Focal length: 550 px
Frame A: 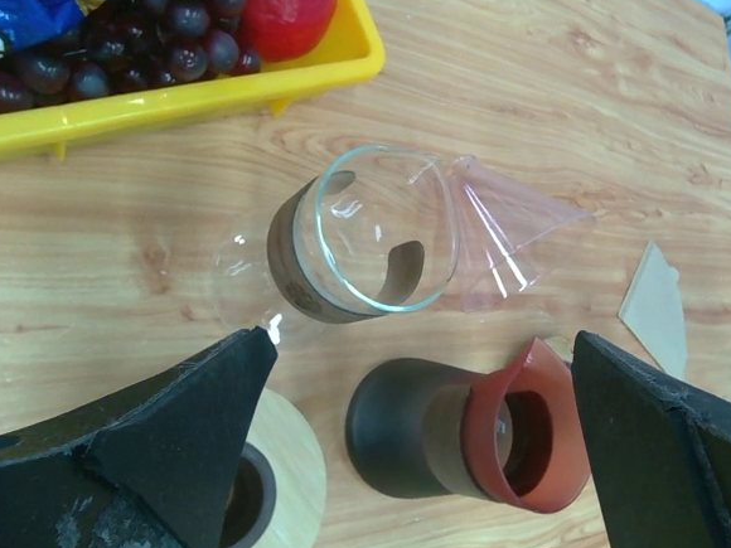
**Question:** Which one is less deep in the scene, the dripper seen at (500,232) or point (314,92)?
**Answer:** Point (314,92).

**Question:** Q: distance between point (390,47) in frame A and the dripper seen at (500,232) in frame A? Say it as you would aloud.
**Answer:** Seven inches.

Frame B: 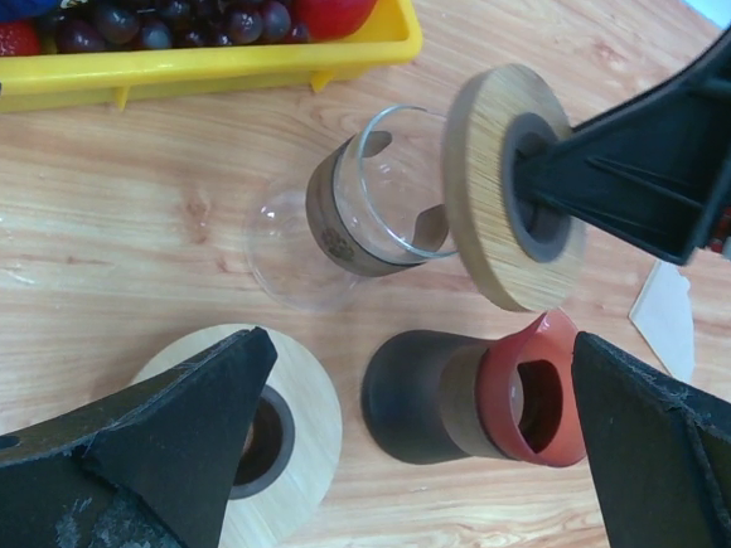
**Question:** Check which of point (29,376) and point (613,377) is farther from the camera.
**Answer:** Point (29,376).

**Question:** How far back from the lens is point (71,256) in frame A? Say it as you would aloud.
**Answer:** Eleven inches.

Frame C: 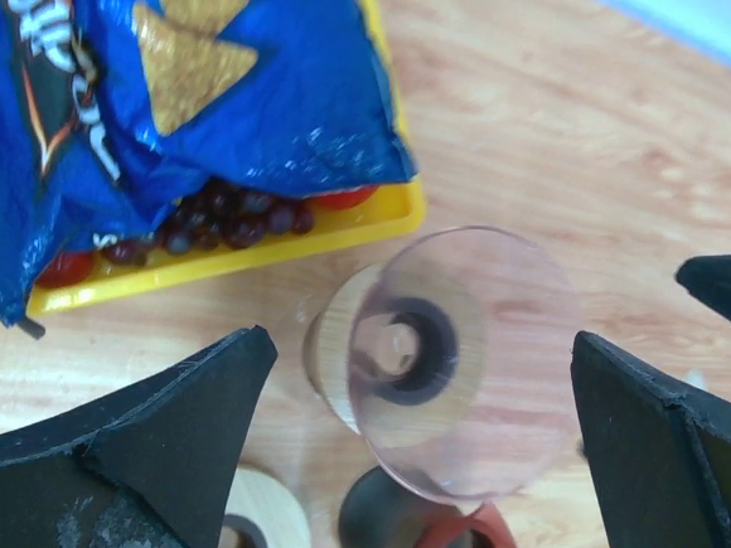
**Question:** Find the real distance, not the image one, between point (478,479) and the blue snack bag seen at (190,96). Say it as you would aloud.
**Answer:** Ten inches.

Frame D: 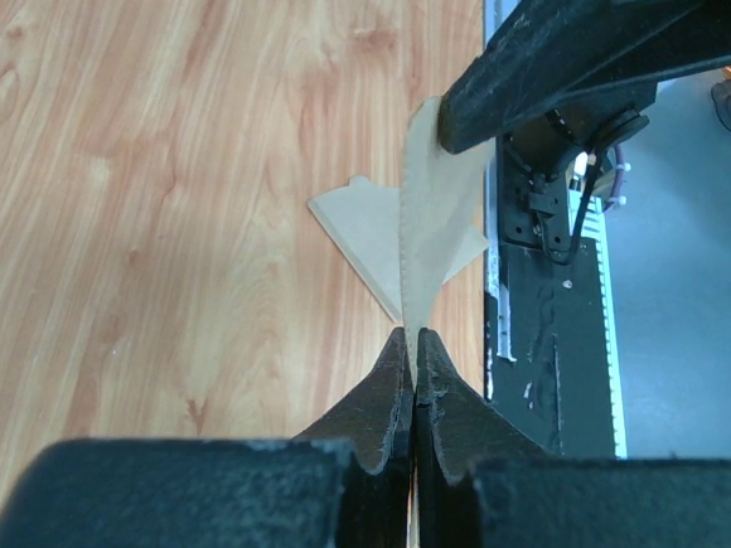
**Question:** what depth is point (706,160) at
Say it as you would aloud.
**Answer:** Twenty-three inches.

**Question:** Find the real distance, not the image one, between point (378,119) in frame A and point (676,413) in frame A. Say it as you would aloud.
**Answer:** Fourteen inches.

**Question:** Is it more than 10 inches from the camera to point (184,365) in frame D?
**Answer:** Yes.

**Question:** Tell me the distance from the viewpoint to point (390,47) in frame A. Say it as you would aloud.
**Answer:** Seventeen inches.

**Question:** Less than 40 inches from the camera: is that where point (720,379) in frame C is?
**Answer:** Yes.

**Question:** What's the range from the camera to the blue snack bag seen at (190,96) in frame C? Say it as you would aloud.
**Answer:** Twelve inches.

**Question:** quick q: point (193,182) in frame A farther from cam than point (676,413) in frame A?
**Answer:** Yes.

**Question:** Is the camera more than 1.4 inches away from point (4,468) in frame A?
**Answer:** Yes.

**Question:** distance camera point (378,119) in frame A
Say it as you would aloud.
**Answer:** Sixteen inches.

